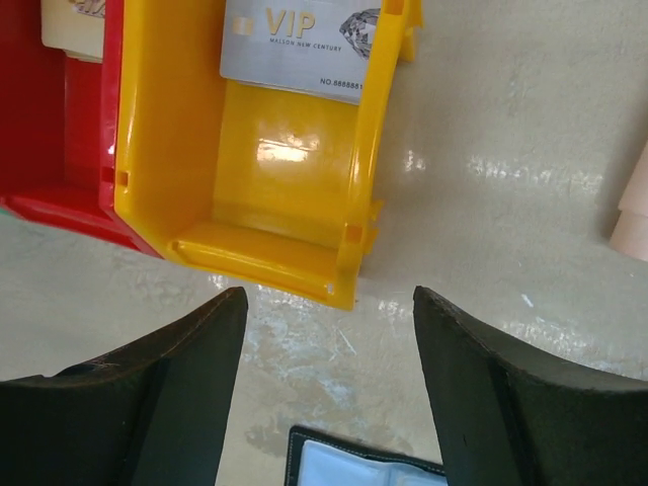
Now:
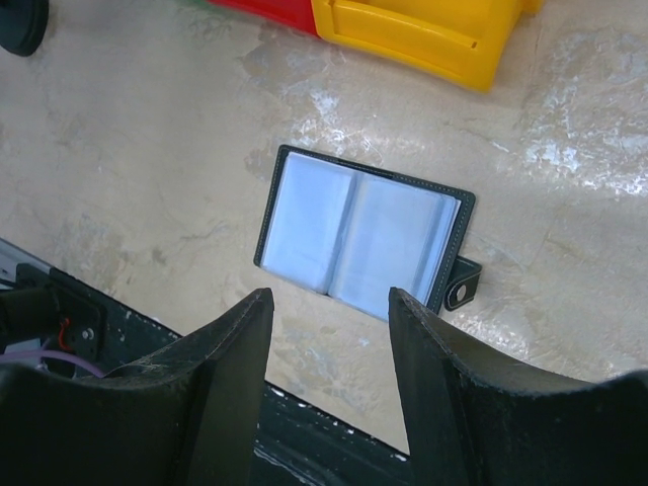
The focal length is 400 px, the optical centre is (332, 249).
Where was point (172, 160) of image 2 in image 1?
hidden
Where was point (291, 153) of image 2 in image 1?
[308, 441]
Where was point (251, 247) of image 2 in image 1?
out of view
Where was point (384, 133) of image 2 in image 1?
[411, 425]
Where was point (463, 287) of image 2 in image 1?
out of view
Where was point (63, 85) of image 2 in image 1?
out of view
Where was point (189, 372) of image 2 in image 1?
on the gripper
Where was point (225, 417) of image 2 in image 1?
on the gripper
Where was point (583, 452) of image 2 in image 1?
on the gripper
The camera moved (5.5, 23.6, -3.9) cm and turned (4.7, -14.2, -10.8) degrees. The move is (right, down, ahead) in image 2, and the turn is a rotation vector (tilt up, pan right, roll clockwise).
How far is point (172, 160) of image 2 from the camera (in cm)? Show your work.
Match in image 1: hidden, so can't triangulate
Depth ≈ 38.7 cm
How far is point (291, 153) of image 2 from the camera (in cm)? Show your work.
Match in image 1: (308, 441)
Lens distortion: small
Corrected for the turn = (308, 441) rotated by (-4.7, 14.2, 10.8) degrees = (368, 485)
Disparity in y = 485 − 153 = 332 px
Pixels from centre = 485 − 249 = 236 px
Depth = (focal length × move down − pixels from centre × move ahead) / disparity = (400 × 23.6 − 236 × (-3.9)) / 332 = (9440 − (-920.4)) / 332 = 10360.4 / 332 = 31.2 cm
